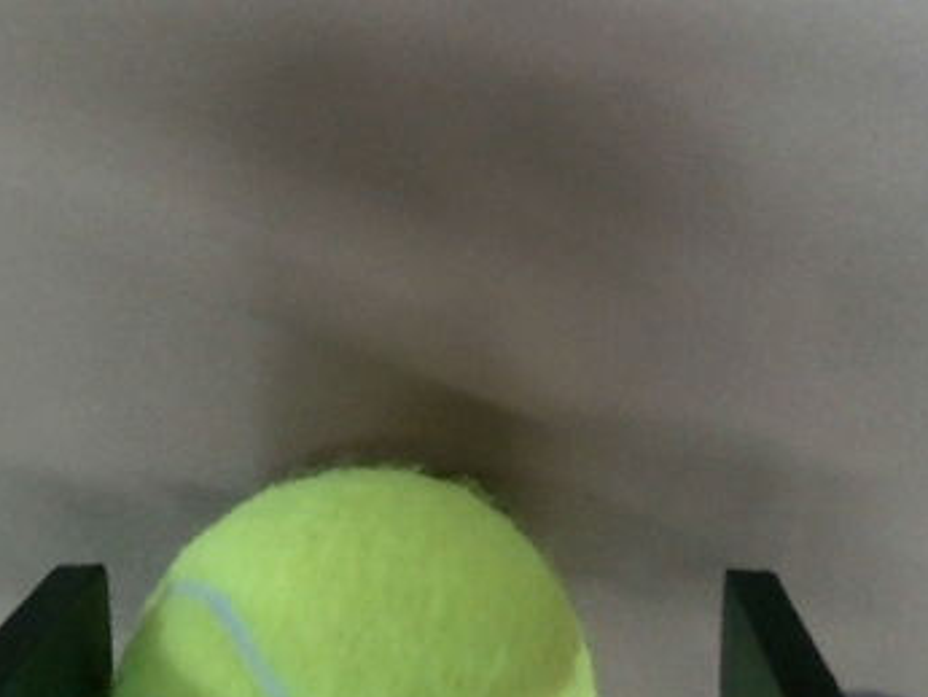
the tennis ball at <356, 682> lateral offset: left by 6 millimetres
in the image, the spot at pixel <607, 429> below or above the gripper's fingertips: above
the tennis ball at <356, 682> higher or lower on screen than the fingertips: lower
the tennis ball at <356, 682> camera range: 120 millimetres
